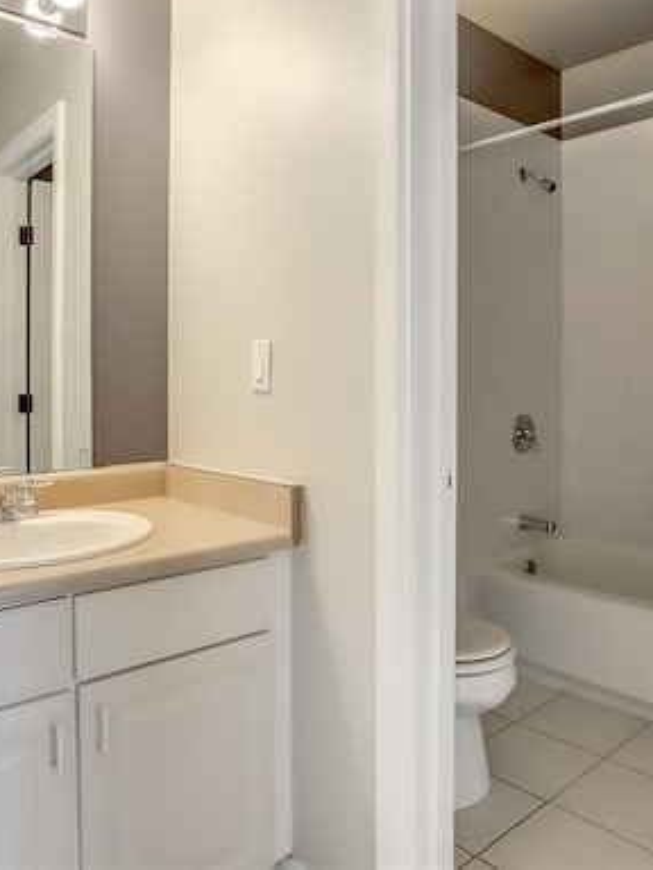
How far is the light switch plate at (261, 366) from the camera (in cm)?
157.4
